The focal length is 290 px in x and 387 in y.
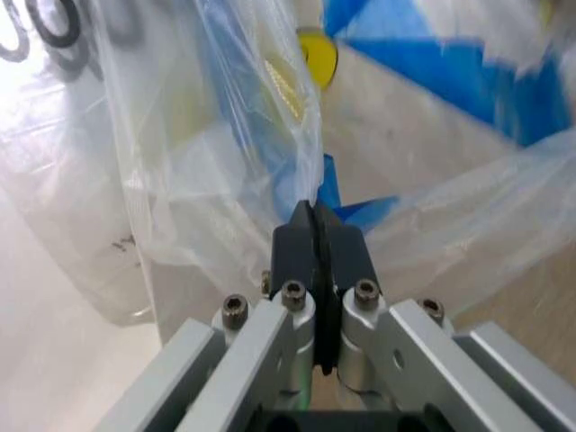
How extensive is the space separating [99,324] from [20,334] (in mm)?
70

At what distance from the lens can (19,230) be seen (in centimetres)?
25.6

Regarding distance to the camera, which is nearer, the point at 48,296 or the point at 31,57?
the point at 31,57

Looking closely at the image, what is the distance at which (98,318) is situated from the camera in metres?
0.34

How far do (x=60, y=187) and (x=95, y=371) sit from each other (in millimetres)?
239

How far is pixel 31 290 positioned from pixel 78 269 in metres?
0.08

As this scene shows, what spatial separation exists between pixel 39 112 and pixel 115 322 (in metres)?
0.17

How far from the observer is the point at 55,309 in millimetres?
307

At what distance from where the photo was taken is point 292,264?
0.328ft

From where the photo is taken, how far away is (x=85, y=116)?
21.0 centimetres

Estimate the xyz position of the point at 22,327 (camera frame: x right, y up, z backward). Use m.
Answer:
(-0.271, -0.084, -0.295)

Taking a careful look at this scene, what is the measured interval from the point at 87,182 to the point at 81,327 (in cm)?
17.8

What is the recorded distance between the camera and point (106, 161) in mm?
227

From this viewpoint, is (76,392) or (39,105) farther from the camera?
(76,392)

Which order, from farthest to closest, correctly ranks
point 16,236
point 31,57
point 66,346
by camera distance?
point 66,346 > point 16,236 > point 31,57

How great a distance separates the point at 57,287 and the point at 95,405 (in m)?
0.18

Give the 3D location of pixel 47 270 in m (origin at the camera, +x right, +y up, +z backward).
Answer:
(-0.237, -0.039, -0.285)

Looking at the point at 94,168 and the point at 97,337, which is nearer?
the point at 94,168

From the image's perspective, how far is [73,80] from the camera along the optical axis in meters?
0.20

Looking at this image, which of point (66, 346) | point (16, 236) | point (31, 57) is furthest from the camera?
point (66, 346)

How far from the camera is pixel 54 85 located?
7.66 inches

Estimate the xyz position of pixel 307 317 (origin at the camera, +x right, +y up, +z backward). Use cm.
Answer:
(0.5, -2.2, -8.5)

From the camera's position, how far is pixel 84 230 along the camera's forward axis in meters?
0.24
